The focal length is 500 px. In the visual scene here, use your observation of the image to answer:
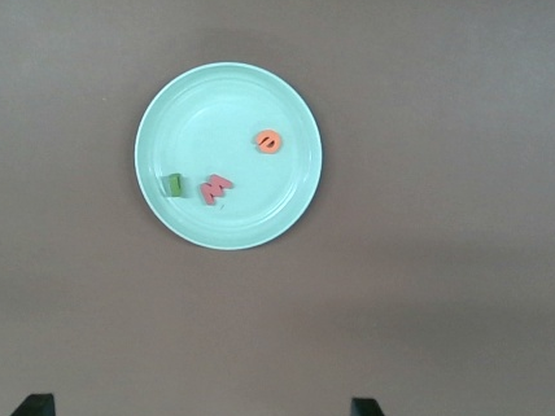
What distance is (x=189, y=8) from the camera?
1.733ft

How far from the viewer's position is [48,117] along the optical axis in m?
0.539

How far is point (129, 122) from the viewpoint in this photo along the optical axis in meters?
0.545

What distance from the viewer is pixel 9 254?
1.844 feet

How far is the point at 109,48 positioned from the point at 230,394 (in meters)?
0.425

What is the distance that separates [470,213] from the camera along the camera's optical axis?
1.914 feet

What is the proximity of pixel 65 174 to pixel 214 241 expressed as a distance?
0.185m

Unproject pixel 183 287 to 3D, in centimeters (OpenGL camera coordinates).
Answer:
(-11.1, -9.3, -58.0)

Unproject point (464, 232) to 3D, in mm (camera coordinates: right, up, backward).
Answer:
(212, -29, -587)

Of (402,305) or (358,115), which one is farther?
(402,305)

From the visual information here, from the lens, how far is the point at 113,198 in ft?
1.831

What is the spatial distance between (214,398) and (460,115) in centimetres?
43.6

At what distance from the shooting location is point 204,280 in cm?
58.0

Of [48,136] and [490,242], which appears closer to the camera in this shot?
[48,136]

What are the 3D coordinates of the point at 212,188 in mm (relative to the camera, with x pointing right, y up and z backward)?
(-73, 21, -554)

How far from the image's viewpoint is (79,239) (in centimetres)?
56.4

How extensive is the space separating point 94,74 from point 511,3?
0.448 metres

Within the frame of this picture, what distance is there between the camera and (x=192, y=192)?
55.6 centimetres

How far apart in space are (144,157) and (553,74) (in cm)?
44.7

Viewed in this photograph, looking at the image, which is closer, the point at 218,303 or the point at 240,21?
the point at 240,21

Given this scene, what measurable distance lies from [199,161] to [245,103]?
81 mm
